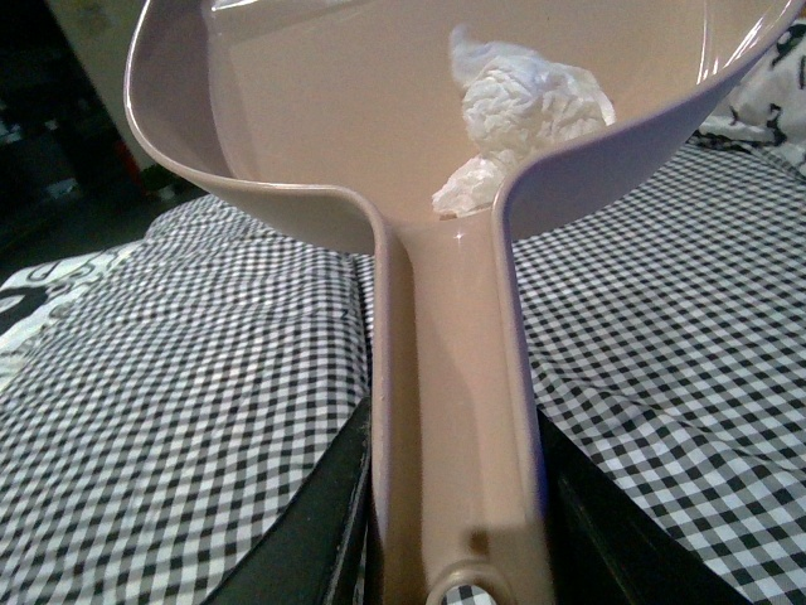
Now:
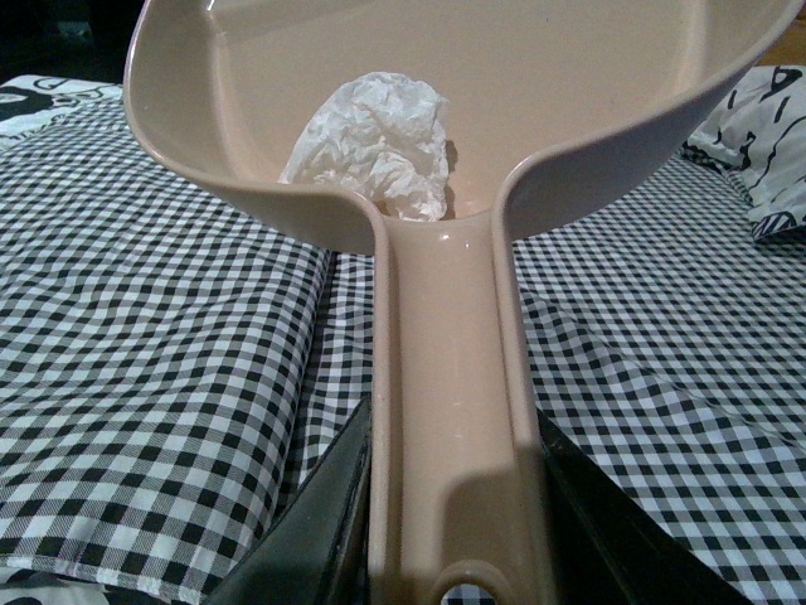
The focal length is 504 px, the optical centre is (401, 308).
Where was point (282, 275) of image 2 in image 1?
hidden
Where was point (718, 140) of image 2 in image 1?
[735, 120]
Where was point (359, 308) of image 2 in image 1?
hidden
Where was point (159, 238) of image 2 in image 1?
[176, 476]
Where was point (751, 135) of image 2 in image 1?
[774, 107]
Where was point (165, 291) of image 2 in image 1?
[198, 561]
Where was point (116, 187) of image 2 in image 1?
[118, 412]
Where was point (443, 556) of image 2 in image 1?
moved
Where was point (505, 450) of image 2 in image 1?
moved
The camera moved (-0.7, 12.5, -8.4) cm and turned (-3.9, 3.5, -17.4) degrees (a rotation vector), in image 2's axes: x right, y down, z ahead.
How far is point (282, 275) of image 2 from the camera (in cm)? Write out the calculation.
Same point in image 1: hidden, so can't triangulate
Estimated depth ≈ 50.1 cm
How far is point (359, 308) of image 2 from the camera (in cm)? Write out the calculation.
Same point in image 1: hidden, so can't triangulate
Estimated depth ≈ 58.1 cm
